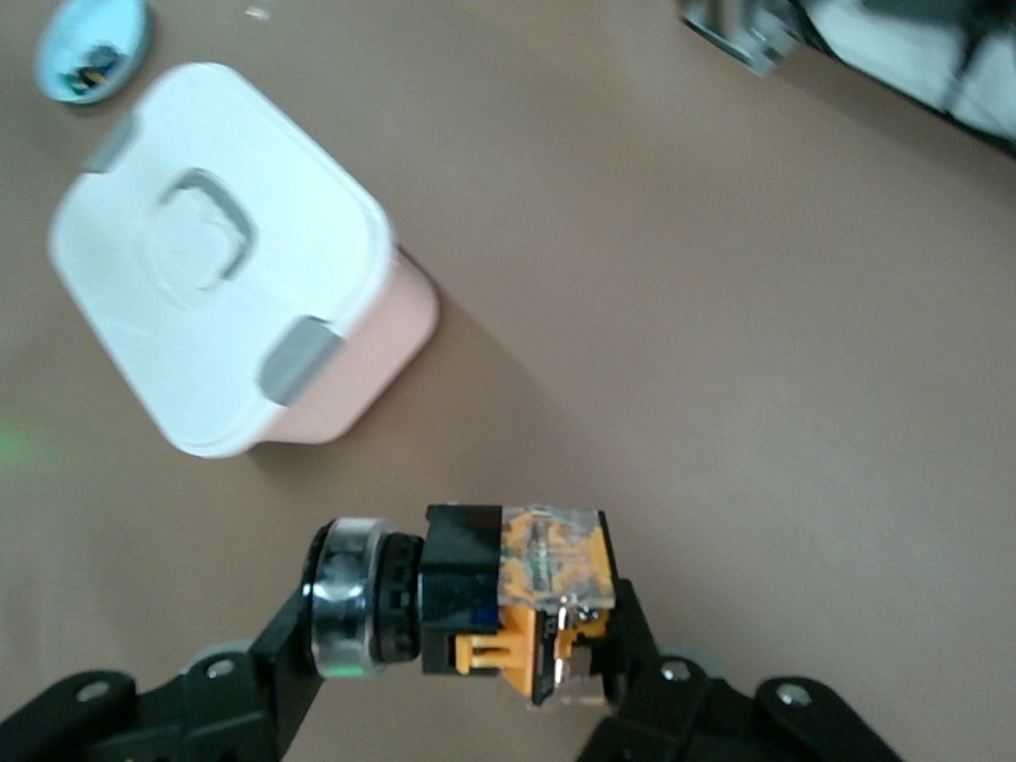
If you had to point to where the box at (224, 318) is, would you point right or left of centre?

left

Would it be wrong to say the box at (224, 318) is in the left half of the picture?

no

